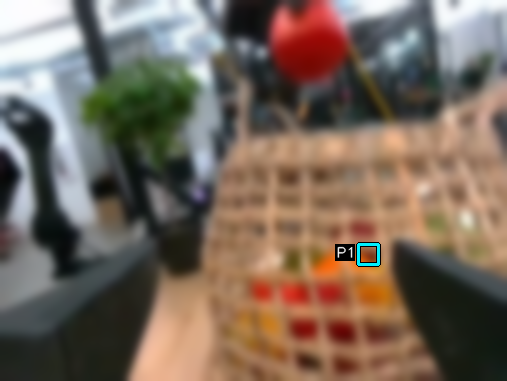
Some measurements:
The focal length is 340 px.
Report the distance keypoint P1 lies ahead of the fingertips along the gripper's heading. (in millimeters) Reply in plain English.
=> Close to 108 mm.
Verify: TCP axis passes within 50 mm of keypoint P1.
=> no
